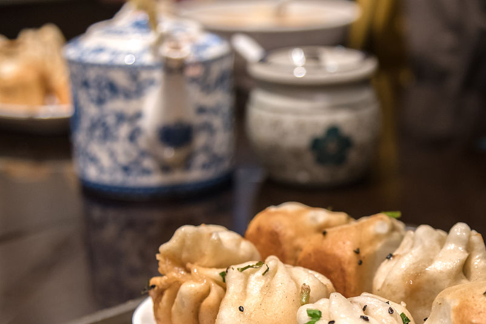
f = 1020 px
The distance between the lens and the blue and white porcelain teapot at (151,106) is 622 mm.
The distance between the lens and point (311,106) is 652 mm.
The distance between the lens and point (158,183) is 649 mm.
